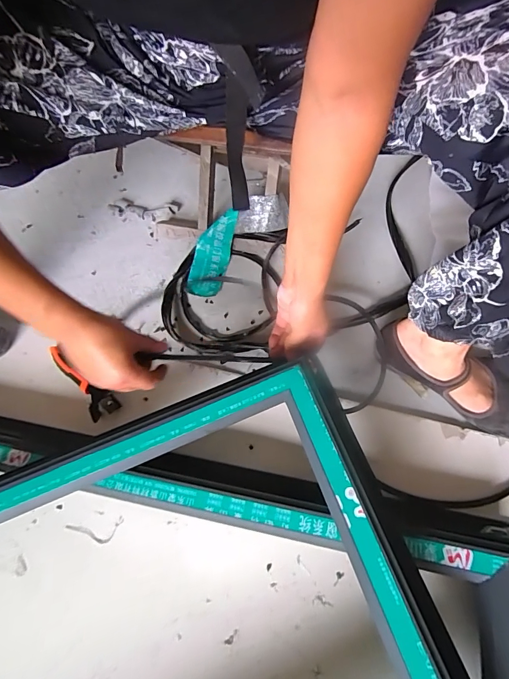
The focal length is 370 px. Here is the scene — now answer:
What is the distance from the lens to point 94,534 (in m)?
0.57

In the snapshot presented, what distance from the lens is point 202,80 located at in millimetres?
361

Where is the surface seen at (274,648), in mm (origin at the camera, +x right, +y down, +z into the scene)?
(27, 368, 494)

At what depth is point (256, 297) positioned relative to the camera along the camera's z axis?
0.67 m

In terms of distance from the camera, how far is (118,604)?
1.757 ft

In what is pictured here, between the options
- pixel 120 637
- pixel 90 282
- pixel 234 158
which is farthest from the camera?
pixel 90 282

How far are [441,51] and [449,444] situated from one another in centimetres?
48.2

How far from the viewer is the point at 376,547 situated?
1.291ft

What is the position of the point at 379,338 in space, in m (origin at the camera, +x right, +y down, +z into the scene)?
(0.189, -0.004, 0.551)

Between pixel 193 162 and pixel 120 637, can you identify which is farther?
pixel 193 162

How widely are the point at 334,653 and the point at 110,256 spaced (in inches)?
28.21

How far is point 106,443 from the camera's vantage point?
0.47 m

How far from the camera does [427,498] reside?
0.51m

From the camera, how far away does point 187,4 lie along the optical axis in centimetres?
22.1

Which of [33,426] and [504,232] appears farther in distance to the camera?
[33,426]

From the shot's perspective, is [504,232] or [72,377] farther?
[72,377]

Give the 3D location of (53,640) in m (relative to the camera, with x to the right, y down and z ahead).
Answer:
(-0.244, 0.364, 0.525)

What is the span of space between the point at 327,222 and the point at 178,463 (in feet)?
1.30

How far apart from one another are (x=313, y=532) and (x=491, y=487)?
254 millimetres

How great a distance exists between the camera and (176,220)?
2.471 feet

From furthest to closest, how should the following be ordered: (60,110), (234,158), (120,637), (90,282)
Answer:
1. (90,282)
2. (120,637)
3. (234,158)
4. (60,110)

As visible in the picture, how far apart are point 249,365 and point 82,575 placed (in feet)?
1.15

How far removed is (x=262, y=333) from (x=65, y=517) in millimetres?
387
